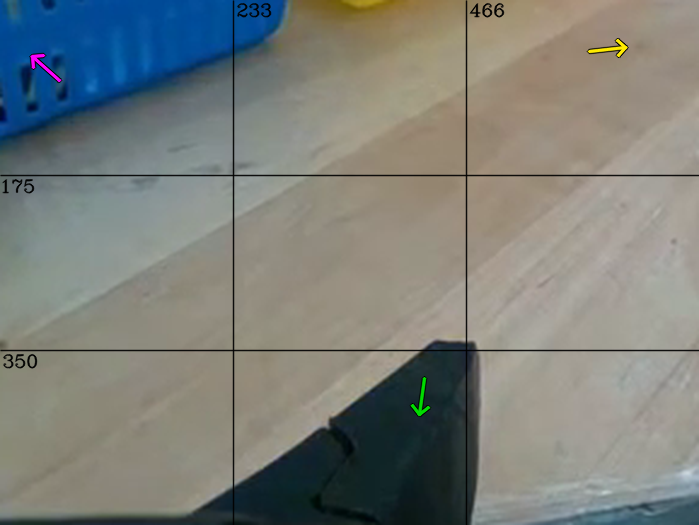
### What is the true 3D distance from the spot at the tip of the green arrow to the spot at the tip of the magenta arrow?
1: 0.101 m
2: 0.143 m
2

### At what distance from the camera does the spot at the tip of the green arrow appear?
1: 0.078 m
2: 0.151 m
1

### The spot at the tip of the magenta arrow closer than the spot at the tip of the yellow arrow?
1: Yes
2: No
1

